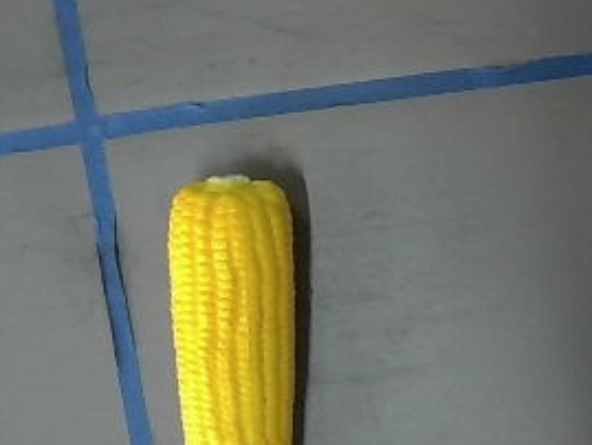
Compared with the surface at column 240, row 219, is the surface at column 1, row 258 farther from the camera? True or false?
True.
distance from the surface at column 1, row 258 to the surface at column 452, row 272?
20.7 centimetres.
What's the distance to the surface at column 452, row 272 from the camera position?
45.8 centimetres.
